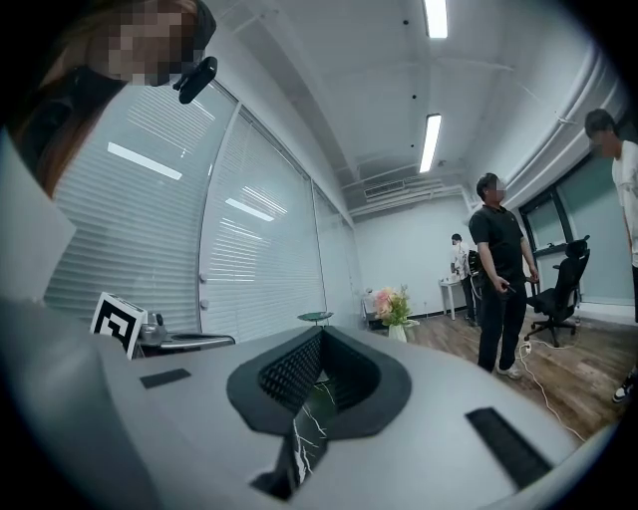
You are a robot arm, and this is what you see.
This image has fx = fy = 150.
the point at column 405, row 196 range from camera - 3.03 m
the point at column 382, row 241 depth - 3.54 m
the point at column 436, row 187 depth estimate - 2.77 m
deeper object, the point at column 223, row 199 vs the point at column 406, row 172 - The point at column 406, row 172
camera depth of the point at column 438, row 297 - 2.89 m
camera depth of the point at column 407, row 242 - 3.30 m
